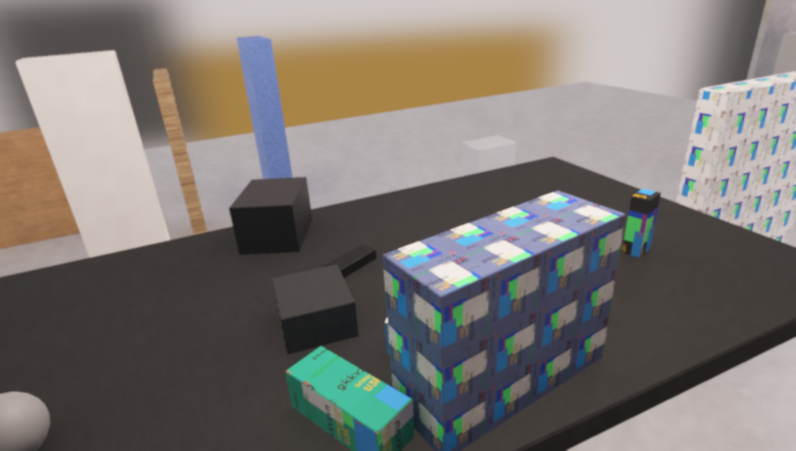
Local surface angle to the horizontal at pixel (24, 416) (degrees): 56
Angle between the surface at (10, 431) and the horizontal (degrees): 62
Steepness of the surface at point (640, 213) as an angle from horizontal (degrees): 90
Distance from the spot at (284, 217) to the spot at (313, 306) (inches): 8
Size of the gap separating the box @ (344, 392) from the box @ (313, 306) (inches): 2
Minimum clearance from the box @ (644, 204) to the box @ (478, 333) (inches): 8
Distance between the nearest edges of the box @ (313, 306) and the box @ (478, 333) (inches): 4
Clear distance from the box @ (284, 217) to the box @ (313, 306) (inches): 5
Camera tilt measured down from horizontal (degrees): 26
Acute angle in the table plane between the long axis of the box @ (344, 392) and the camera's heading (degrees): 48
